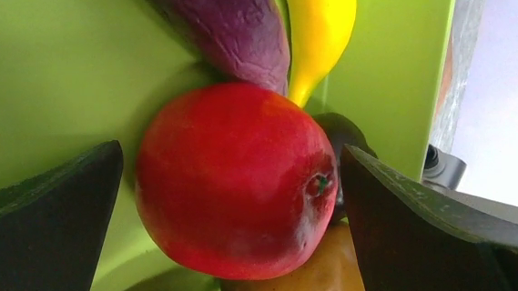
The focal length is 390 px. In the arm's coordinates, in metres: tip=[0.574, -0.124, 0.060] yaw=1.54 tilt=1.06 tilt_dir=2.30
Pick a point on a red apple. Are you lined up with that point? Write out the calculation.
Red apple: pixel (237, 172)
Going straight down, the gripper lands at: (229, 152)
Error right in the image ≈ -0.013 m (measured parallel to the ground, though from here the point appears right of the landing spot)
Error up in the image ≈ 0.000 m
Image right, in the arm's axes = (cos(yaw), sin(yaw)) = (cos(1.54), sin(1.54)) = (0.031, 1.000)
Image up, in the arm's axes = (-sin(yaw), cos(yaw)) = (-1.000, 0.031)
Move = error right × image right + error up × image up = -0.013 × (0.031, 1.000) + 0.000 × (-1.000, 0.031) = (0.000, -0.013) m
Goal = tip + move = (0.574, -0.124) + (0.000, -0.013) = (0.574, -0.137) m
Distance to move = √(0.000² + (-0.013)²) = 0.013 m
Lined up (within 0.02 m)? 0.013 < 0.02, so yes
